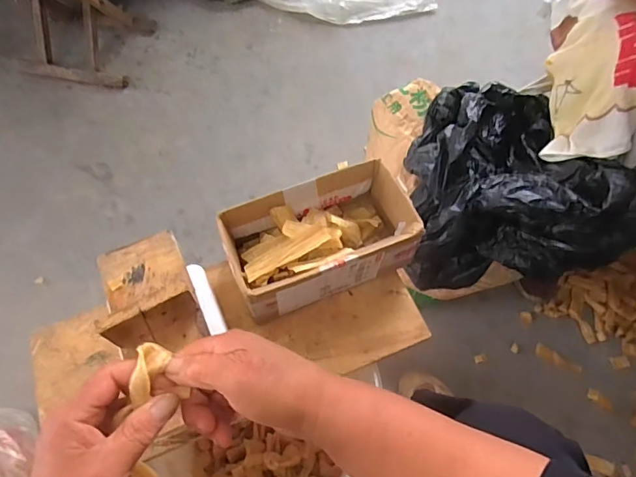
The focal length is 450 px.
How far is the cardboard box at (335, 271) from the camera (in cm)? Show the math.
Edges: (231, 273), (412, 205)
Physical span ~ 23.4 cm
Span in the image = sqrt((412 - 231)**2 + (273 - 205)**2) = 193 px
Distance from the camera = focal length * physical span / span in the image = 450 * 23.4 / 193 = 54.6 cm
